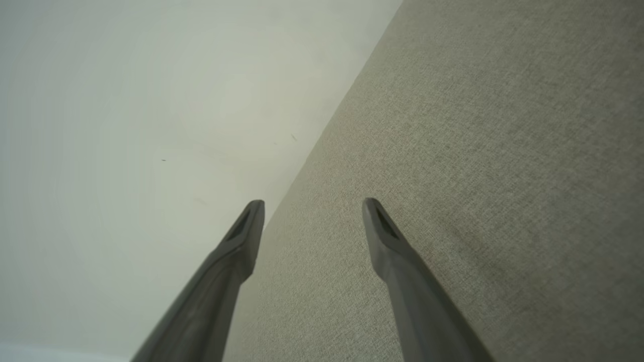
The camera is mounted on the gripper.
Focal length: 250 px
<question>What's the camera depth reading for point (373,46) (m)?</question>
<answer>Depth: 0.489 m.</answer>
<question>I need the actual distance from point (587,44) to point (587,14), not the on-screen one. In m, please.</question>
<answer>Close to 0.020 m.</answer>
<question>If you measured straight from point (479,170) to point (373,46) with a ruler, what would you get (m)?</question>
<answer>Close to 0.435 m.</answer>
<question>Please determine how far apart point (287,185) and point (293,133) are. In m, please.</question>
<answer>My estimate is 0.139 m.</answer>
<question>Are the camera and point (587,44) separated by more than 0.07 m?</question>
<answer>yep</answer>
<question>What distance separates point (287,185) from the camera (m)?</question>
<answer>Depth: 0.626 m.</answer>
